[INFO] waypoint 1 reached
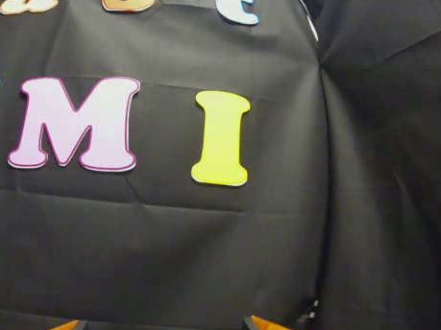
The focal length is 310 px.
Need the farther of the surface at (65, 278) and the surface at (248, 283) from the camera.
The surface at (248, 283)
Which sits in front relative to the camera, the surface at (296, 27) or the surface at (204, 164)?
The surface at (204, 164)
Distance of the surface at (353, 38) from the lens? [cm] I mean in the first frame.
91.0 centimeters
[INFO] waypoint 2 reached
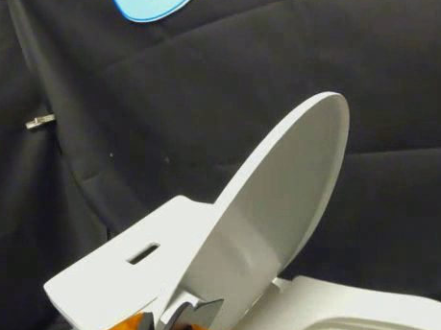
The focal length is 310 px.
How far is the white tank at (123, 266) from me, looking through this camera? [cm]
46.3 centimeters
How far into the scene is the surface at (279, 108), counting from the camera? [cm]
70.0 centimeters
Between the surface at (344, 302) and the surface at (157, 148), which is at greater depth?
The surface at (157, 148)
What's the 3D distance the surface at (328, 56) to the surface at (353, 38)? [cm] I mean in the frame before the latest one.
14.1 centimeters
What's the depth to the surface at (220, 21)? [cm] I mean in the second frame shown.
67.8 centimeters
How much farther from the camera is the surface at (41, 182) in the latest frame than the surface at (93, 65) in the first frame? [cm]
20.2 centimeters
